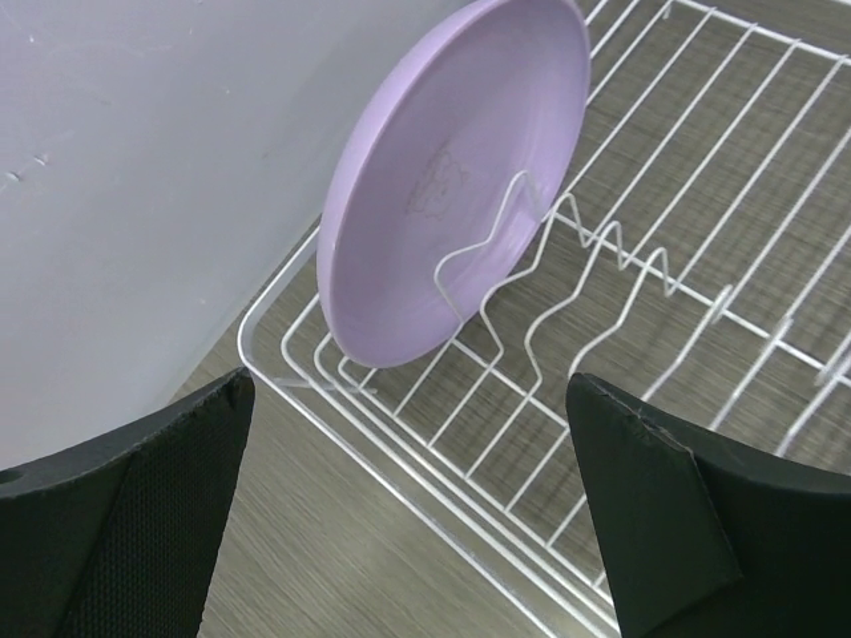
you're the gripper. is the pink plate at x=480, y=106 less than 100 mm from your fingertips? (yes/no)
no
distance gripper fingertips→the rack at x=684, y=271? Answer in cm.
25 cm
